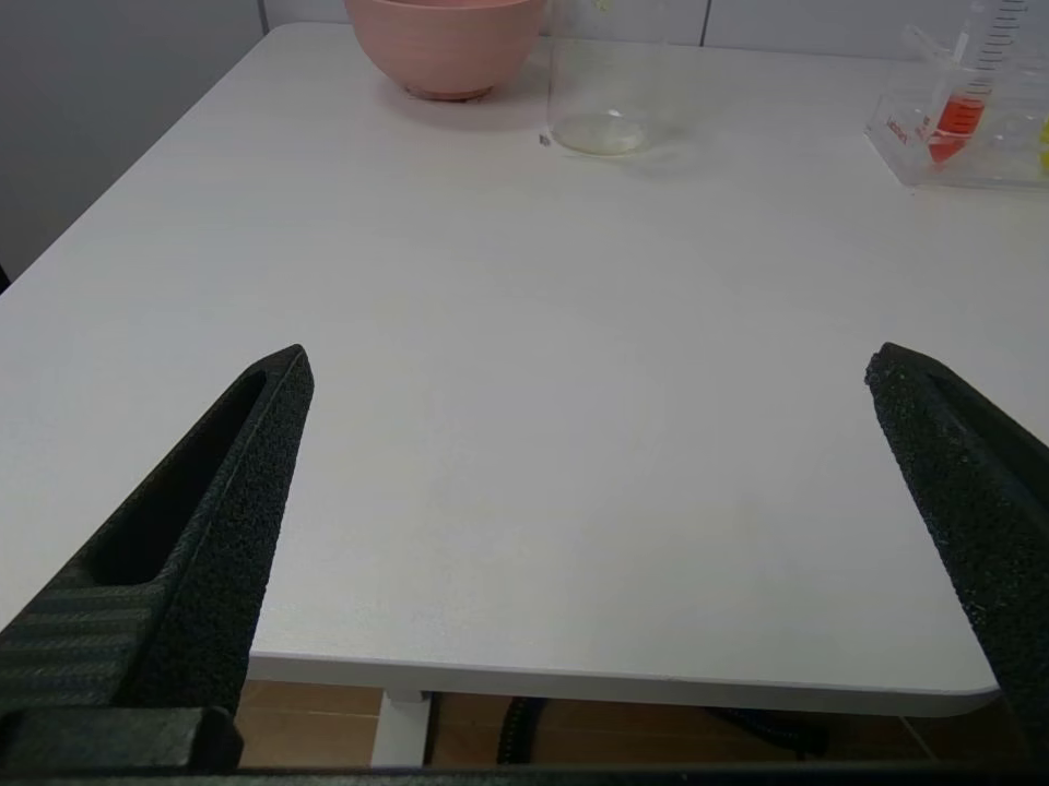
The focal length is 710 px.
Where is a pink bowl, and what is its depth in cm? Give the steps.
Pixel: (445, 43)
Edge pixels: (363, 51), (532, 51)
Size in the image = 532 - 363 = 169 px
Physical size ≈ 11.8 cm
Distance = focal length × physical size / size in the image = 710 × 11.8 / 169 = 49.6 cm
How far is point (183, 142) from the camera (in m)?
0.447
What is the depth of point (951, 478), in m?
0.096
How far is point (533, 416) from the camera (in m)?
0.293
